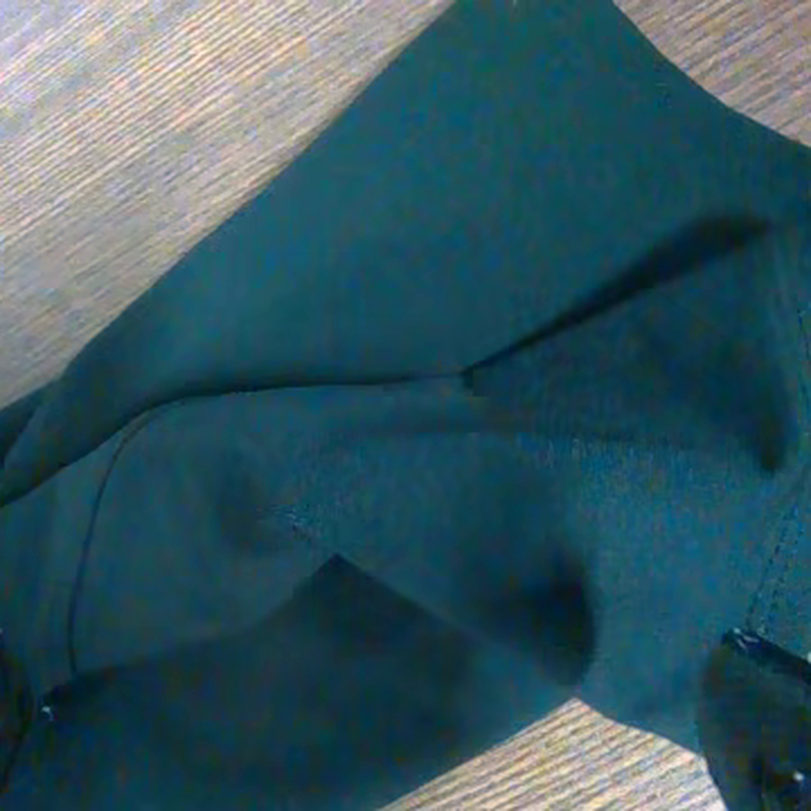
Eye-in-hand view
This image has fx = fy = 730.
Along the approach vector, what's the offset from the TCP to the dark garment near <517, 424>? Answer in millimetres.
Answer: 71 mm
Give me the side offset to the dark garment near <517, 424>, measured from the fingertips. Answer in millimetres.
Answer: Right 34 mm
